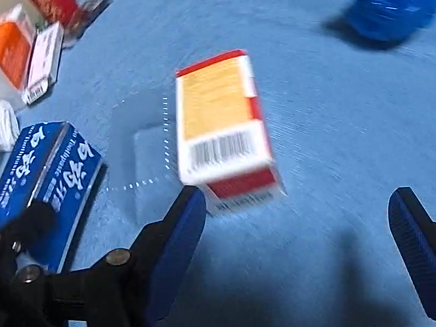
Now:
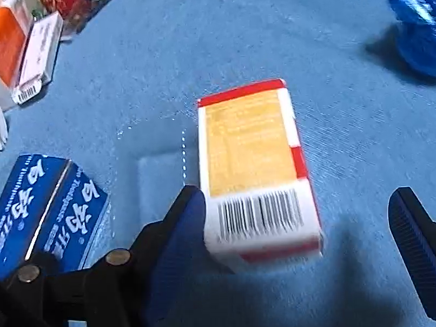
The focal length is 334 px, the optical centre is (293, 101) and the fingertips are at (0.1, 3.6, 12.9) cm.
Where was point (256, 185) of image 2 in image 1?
[220, 128]
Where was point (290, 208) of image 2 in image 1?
[247, 143]
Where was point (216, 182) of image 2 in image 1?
[189, 129]
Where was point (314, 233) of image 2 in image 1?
[265, 160]
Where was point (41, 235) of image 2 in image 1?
[41, 188]
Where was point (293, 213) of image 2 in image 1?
[249, 147]
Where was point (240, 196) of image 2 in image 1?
[207, 138]
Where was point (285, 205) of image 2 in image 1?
[243, 141]
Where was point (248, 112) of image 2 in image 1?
[215, 76]
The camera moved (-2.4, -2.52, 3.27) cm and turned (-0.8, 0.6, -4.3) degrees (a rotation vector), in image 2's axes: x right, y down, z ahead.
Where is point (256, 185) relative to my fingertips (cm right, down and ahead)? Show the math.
In image 1: (220, 128)
Lens distortion: small
Corrected for the turn = (220, 128) rotated by (0.8, -0.6, 4.3) degrees = (215, 118)
Disparity in y = 118 − 185 = -67 px
Pixels from centre = 118 − 101 = 17 px
Depth = (focal length × move down − pixels from centre × move ahead) / disparity = (334 × (-2.52) − 17 × 3.27) / (-67) = (-841.68 − 55.59) / (-67) = -897.27 / (-67) = 13.4 cm
Right of the camera = (x − centre x) × depth / focal length = (256 − 293) × 13.4 / 334 = -1.5 cm
Down from the camera = (y − centre y) × depth / focal length = (185 − 101) × 13.4 / 334 = 3.4 cm
Offset = (right, down, depth) − fingertips = (-1.5, 3.4, 13.4) − (0.1, 3.6, 12.9) = (-1.6, -0.2, 0.5) cm
If I closed now, would that point be between the fingertips? maybe
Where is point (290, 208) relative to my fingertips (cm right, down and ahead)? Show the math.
In image 1: (247, 143)
Lens distortion: small
Corrected for the turn = (247, 143) rotated by (0.8, -0.6, 4.3) degrees = (241, 135)
Disparity in y = 135 − 208 = -73 px
Pixels from centre = 135 − 101 = 34 px
Depth = (focal length × move down − pixels from centre × move ahead) / disparity = (334 × (-2.52) − 34 × 3.27) / (-73) = (-841.68 − 111.18) / (-73) = -952.86 / (-73) = 13.1 cm
Right of the camera ≈ -0.1 cm
Down from the camera ≈ 4.4 cm
Offset = (right, down, depth) − fingertips = (-0.1, 4.4, 13.1) − (0.1, 3.6, 12.9) = (-0.2, 0.8, 0.2) cm
If I closed now, would that point be between the fingertips? yes
